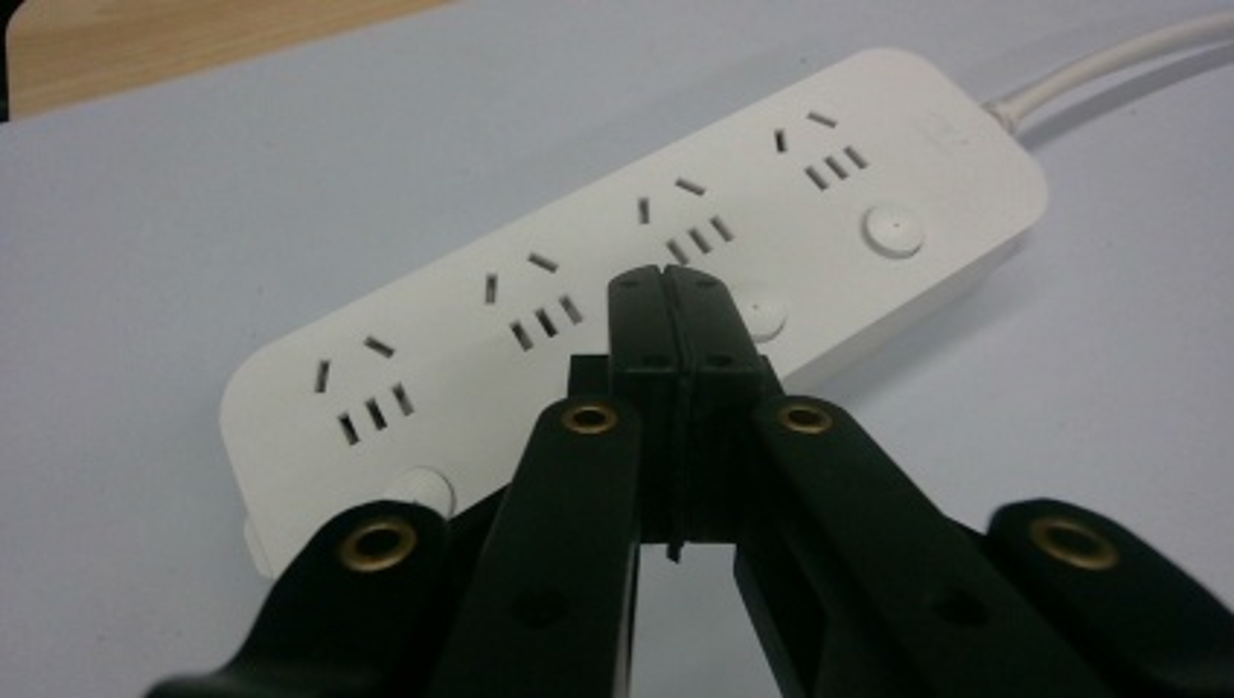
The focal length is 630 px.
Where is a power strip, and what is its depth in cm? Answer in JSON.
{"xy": [583, 277], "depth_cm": 14.7}
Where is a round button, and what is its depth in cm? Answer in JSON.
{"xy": [763, 309], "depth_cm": 14.2}
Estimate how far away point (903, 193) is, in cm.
15.5
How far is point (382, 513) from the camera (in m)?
0.066
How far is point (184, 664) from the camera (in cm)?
14.5
